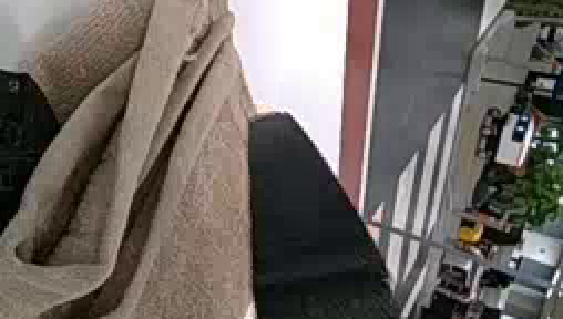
The depth of the towel at (196, 258) is twenty-eight centimetres.
The spot at pixel (34, 238) and the towel at (196, 258) sit about eleven centimetres from each other.
The distance from the camera to the spot at pixel (187, 311) is twenty-eight centimetres.
The spot at pixel (18, 45) and the spot at pixel (138, 116) sit about seven centimetres from each other.
